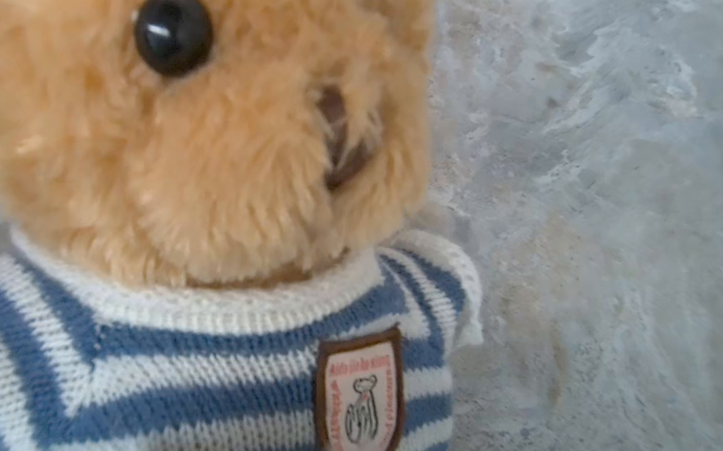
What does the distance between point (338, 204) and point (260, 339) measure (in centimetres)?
3.1

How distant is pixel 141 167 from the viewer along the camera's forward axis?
8.1cm

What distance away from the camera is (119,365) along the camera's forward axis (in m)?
0.086

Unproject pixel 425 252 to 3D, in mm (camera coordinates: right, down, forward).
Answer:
(19, 9, 164)

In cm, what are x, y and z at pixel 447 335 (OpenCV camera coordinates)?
(2.3, 3.0, 14.5)

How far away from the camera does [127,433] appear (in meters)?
0.083

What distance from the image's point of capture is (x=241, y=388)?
0.300 feet

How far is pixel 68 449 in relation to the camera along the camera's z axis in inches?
3.31

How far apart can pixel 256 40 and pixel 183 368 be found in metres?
0.062

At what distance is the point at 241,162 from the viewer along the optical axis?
8.2 cm

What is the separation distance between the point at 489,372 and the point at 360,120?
0.138m

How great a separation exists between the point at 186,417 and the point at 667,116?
0.769 ft

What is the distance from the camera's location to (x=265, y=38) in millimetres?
83

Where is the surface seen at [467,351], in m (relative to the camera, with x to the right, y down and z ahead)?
(0.039, 0.048, 0.202)

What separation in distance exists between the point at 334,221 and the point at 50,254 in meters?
0.062

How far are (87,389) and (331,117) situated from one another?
0.072 meters

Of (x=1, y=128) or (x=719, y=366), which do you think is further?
(x=719, y=366)

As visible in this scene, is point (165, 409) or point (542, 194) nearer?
point (165, 409)

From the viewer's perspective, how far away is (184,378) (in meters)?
0.088

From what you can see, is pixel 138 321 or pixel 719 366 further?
pixel 719 366

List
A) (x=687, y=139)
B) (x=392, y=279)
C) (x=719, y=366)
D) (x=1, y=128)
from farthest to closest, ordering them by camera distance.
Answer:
(x=687, y=139)
(x=719, y=366)
(x=392, y=279)
(x=1, y=128)

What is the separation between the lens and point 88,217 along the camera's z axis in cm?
8.1

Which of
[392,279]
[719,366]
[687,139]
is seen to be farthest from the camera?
[687,139]
